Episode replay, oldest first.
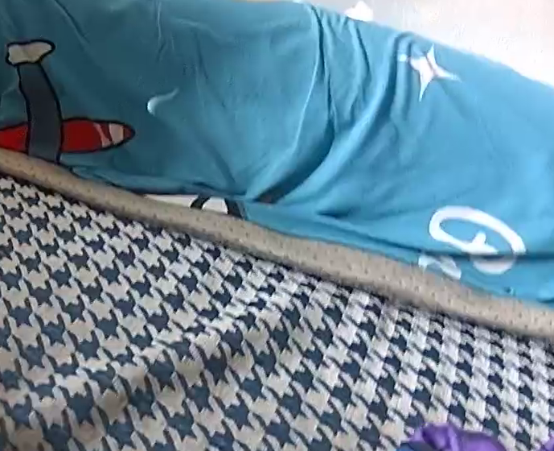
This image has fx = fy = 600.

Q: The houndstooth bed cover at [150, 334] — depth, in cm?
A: 35.2 cm
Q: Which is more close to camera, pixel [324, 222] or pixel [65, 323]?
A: pixel [65, 323]
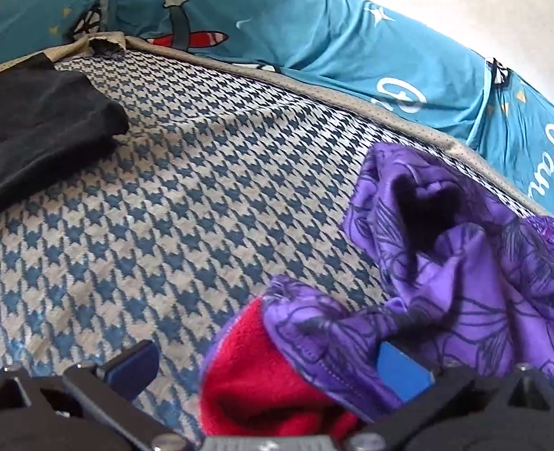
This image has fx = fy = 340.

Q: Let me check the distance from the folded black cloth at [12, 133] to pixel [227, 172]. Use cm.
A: 20.9 cm
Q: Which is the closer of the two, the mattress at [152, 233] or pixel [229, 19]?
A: the mattress at [152, 233]
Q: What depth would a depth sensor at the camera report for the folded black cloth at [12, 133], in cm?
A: 22.6 cm
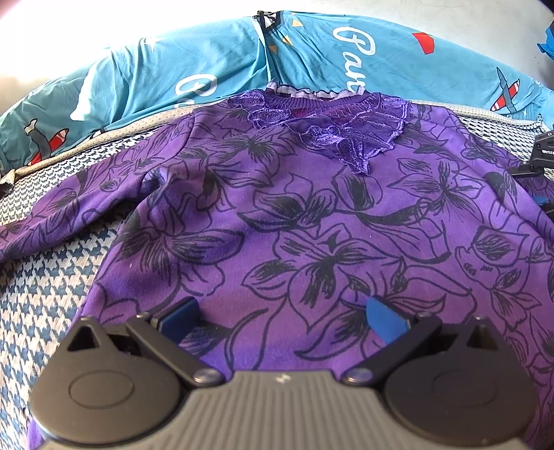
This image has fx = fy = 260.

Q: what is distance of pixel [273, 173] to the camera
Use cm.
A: 23.1 cm
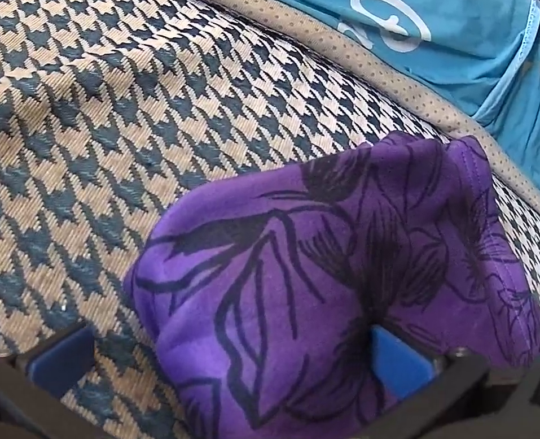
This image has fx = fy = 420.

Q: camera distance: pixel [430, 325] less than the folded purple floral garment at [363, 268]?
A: no
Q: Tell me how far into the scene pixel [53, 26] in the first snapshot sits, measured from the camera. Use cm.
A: 48.1 cm
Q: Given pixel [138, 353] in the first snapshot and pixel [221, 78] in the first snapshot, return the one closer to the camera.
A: pixel [138, 353] in the first snapshot
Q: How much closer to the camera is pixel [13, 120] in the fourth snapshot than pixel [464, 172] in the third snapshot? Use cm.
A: 6.4 cm
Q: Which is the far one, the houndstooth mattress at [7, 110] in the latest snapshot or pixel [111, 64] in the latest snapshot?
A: pixel [111, 64] in the latest snapshot
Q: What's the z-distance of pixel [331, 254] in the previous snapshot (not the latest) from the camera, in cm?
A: 17.6 cm
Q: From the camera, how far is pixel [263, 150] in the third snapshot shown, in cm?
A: 24.4 cm
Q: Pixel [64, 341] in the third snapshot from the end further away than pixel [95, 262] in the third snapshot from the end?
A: no
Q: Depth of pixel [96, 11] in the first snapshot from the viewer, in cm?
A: 47.4 cm
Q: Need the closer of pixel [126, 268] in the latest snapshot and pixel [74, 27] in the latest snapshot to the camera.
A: pixel [126, 268] in the latest snapshot
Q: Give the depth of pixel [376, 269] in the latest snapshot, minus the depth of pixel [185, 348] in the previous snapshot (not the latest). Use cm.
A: 2.2 cm
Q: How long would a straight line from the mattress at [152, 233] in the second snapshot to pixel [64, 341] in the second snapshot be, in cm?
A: 9.8 cm
